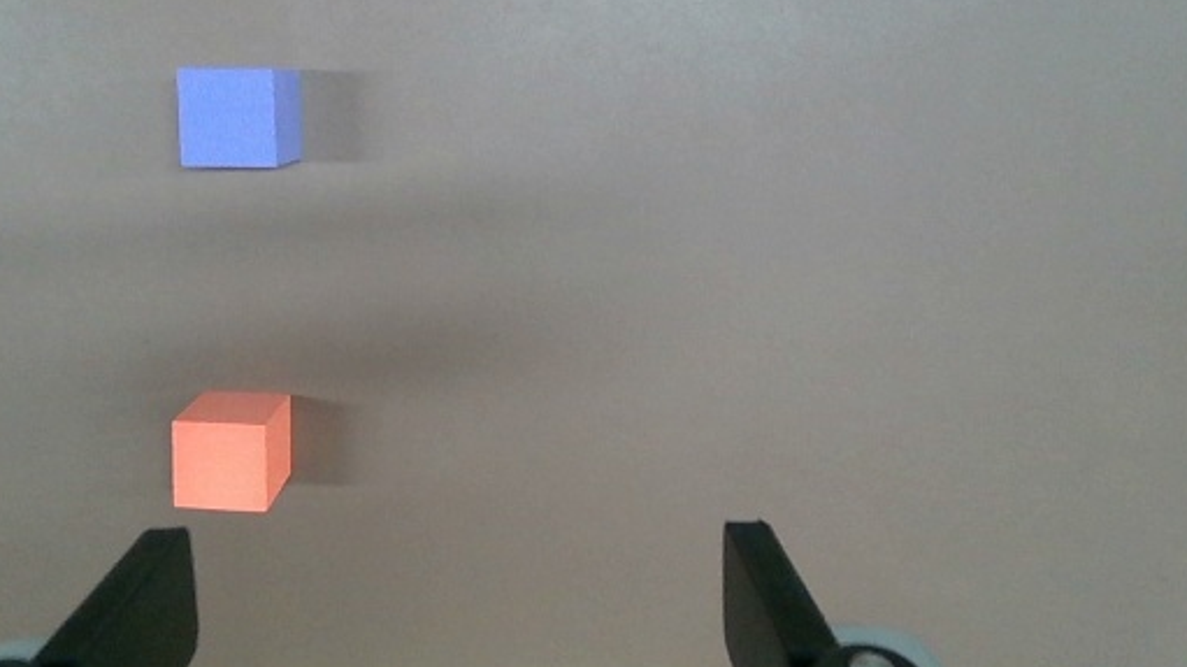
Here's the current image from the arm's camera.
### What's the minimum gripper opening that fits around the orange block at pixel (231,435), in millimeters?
77 mm

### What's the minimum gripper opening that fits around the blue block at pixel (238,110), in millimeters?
75 mm

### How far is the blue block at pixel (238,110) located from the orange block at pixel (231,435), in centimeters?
21.0 cm

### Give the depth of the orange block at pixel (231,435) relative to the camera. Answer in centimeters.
58.1 cm

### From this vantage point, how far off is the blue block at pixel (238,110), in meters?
0.547 m

